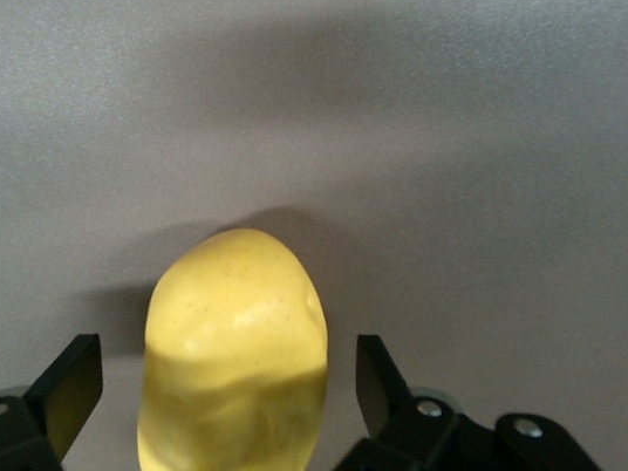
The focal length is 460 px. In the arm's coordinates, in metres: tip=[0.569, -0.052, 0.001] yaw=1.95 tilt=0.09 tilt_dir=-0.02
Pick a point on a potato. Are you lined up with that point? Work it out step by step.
Potato: at (234, 354)
Spot straight below the gripper: (229, 366)
Offset right in the image ~ 0.006 m
Offset up in the image ~ 0.025 m
Image right, in the arm's axes = (cos(yaw), sin(yaw)) = (cos(1.95), sin(1.95)) = (-0.370, 0.929)
Image up, in the arm's axes = (-sin(yaw), cos(yaw)) = (-0.929, -0.370)
Move = offset right * image right + offset up * image up = 0.006 * (-0.370, 0.929) + 0.025 * (-0.929, -0.370) = (-0.025, -0.004) m
New position = tip + move = (0.569, -0.052) + (-0.025, -0.004) = (0.544, -0.056) m
Distance to move = sqrt((-0.025)**2 + (-0.004)**2) = 0.025 m
Lined up (within 0.02 m)? 0.025 >= 0.02, so no
